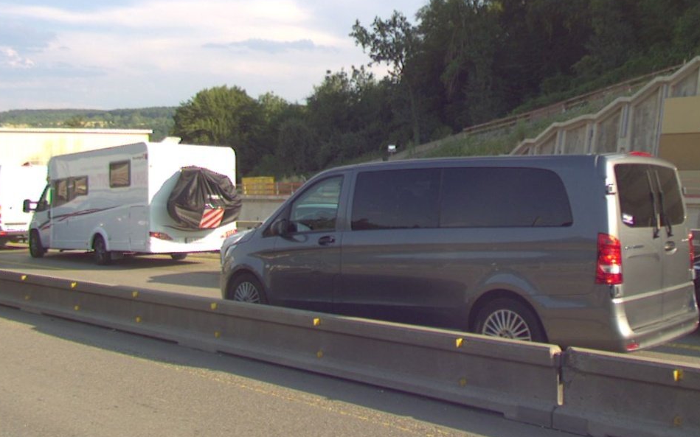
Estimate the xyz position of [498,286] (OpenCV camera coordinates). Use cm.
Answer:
(123, 54, 596)

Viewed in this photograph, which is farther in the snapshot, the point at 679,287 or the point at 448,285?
the point at 448,285

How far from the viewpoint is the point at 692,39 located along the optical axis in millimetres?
71693

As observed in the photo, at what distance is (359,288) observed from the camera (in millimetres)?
7177

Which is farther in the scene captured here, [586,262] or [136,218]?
[136,218]

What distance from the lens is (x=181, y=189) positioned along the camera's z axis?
16.2m

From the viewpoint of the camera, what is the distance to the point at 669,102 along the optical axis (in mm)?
47457

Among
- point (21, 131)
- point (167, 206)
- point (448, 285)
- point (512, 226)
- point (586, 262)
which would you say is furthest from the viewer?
point (21, 131)

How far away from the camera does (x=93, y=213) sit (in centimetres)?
1775

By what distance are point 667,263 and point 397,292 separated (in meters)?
2.43

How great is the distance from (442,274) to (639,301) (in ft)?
5.73

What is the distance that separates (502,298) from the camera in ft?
19.4

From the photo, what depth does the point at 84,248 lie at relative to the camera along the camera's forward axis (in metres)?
18.2

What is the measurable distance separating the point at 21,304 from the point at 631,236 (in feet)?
27.9

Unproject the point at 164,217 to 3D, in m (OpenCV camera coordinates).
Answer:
(-4.03, -0.02, 16.34)

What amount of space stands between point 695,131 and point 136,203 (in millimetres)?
40367

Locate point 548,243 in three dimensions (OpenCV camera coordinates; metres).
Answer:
(1.56, 0.19, 5.68)

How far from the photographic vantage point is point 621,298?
17.3 feet

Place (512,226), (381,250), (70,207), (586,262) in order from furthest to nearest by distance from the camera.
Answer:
(70,207)
(381,250)
(512,226)
(586,262)

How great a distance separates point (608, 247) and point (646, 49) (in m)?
79.7

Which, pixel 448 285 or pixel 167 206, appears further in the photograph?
pixel 167 206

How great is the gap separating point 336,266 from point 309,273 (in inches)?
17.8

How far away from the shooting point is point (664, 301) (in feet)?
16.7
